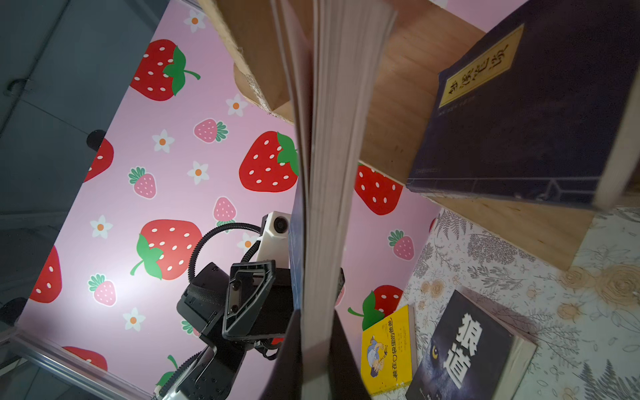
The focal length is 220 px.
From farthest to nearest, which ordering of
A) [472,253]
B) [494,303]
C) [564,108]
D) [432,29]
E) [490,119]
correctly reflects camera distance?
[472,253]
[494,303]
[432,29]
[490,119]
[564,108]

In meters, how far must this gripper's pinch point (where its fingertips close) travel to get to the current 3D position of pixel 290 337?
0.021

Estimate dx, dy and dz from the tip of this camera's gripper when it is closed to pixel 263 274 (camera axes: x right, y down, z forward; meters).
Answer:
(-0.052, 0.024, 0.130)

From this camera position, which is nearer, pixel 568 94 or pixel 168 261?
pixel 568 94

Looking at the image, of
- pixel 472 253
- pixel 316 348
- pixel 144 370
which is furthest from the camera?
pixel 144 370

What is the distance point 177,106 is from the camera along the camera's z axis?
65.8cm

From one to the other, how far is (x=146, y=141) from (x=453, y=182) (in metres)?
0.783

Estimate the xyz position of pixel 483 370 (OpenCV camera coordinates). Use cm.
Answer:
(22.6, 22.2, 30.4)

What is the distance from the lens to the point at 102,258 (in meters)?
0.647

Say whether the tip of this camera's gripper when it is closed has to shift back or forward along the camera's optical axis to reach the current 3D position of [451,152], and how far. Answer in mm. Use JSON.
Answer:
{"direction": "forward", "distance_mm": 101}

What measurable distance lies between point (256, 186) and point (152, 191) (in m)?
0.302

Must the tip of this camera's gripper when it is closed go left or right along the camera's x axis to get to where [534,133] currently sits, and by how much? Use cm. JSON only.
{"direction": "right", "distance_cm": 11.9}

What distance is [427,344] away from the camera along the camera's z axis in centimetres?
44.3

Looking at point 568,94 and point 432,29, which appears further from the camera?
point 432,29

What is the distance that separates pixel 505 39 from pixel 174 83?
0.769m

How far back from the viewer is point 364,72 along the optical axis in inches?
1.97

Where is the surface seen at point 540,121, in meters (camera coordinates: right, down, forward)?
(0.120, -0.037, 0.120)

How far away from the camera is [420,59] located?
0.851 ft

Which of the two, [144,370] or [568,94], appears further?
[144,370]

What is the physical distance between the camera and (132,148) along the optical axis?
2.141 feet

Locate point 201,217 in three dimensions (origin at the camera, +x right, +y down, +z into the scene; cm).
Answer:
(-33.7, 6.0, 65.4)

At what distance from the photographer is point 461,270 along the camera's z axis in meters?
0.444

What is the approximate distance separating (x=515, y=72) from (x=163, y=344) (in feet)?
2.958

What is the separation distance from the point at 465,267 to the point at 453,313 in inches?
3.54

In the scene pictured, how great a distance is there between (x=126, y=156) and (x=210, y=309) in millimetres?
595

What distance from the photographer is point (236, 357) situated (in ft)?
0.990

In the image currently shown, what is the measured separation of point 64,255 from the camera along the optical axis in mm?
645
